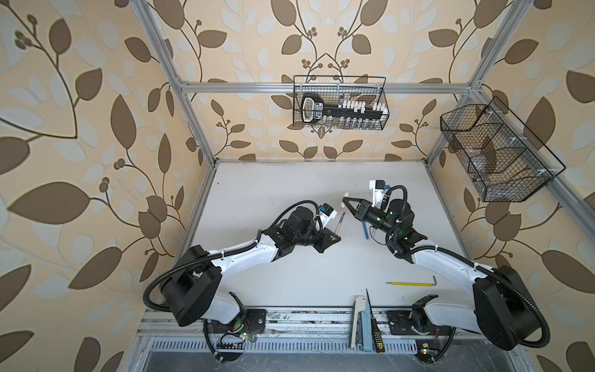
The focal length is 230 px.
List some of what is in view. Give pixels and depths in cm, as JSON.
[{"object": "beige blue utility tool", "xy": [359, 310], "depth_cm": 74.9}, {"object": "black screwdriver", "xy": [378, 343], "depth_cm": 69.0}, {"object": "aluminium front rail", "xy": [232, 332], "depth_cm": 66.6}, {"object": "black socket set rail", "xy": [349, 113], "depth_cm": 83.5}]
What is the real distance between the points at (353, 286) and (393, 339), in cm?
19.2
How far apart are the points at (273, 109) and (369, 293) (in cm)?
83.7
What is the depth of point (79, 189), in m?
0.553
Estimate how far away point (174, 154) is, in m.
0.923
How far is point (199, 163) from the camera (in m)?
1.163
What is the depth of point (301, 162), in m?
1.235
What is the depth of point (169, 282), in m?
0.457
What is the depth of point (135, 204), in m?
0.728
